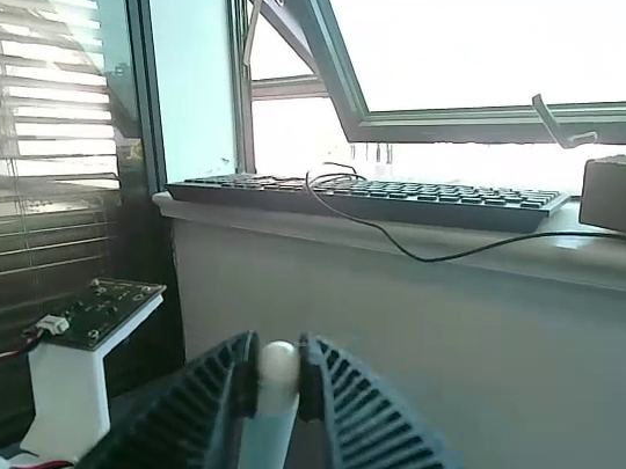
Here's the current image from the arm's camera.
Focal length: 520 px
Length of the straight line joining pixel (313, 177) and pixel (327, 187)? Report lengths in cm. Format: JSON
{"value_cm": 5.7}

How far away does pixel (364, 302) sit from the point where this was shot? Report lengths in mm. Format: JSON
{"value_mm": 543}

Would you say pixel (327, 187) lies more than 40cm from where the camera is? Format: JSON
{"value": true}

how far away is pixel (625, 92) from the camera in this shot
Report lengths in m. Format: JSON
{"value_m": 0.685}

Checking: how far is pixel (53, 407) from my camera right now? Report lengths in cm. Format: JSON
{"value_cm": 17.2}

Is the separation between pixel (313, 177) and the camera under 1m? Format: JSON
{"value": true}

